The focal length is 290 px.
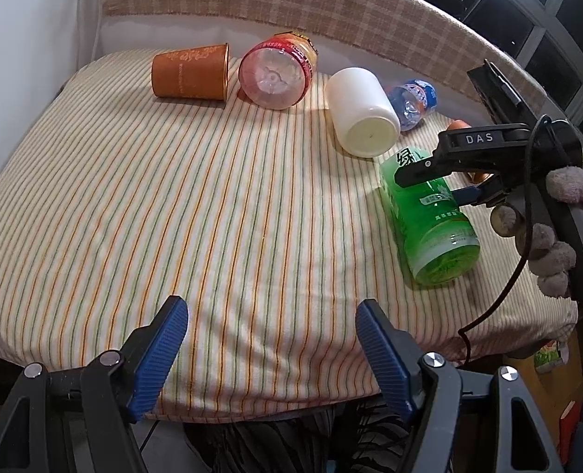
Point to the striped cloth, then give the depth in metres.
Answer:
(156, 213), 0.197 metres

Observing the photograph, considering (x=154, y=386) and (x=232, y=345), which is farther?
(x=232, y=345)

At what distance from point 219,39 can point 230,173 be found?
0.991ft

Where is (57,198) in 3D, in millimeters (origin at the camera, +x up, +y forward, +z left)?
(31, 177, 193)

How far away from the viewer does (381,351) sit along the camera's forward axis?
0.09 m

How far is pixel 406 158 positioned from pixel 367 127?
0.05m

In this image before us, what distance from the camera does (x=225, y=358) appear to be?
165mm

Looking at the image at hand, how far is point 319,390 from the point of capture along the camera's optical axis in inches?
7.36

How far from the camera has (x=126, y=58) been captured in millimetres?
322

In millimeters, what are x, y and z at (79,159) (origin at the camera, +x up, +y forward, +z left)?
(71, 203, 194)

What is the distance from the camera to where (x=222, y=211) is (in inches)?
8.45

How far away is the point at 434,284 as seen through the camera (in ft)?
0.72

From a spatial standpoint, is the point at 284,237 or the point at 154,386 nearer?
the point at 154,386

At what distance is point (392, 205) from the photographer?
0.25m

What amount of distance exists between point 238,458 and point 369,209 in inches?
10.81

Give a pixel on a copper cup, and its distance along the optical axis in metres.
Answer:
(191, 71), 0.244 metres

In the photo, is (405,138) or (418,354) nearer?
(418,354)

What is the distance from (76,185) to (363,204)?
0.849ft

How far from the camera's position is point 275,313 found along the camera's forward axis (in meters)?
0.18
